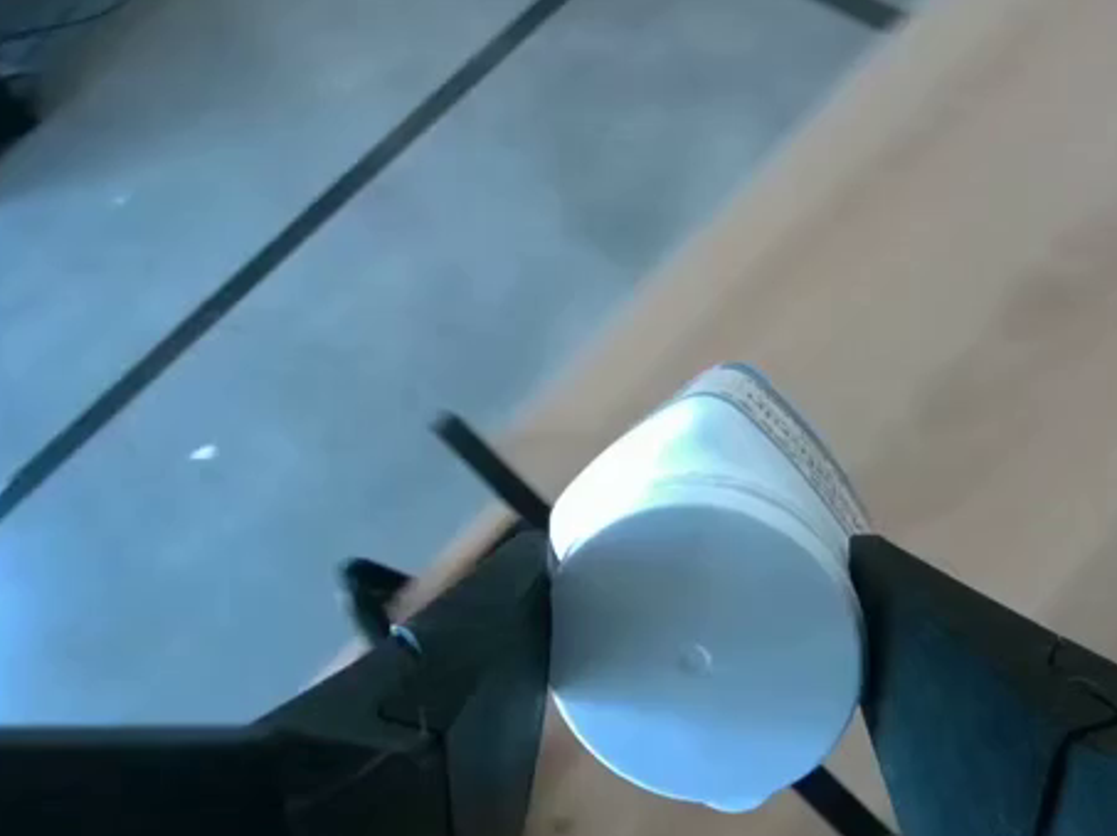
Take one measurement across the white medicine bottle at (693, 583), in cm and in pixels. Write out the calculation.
True span ≈ 4.6 cm
Edges: (596, 459), (827, 754)
Span in the image = √((827 - 596)² + (754 - 459)²) = 375 px
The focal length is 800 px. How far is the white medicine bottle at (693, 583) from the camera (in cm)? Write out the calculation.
Depth = focal length × true span / span in the image = 800 × 4.6 / 375 = 9.8 cm
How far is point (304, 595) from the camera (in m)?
1.440
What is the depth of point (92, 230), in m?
1.903
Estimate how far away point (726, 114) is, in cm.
162.7
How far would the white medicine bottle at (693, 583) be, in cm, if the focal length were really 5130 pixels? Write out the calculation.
Depth = focal length × true span / span in the image = 5130 × 4.6 / 375 = 62.9 cm
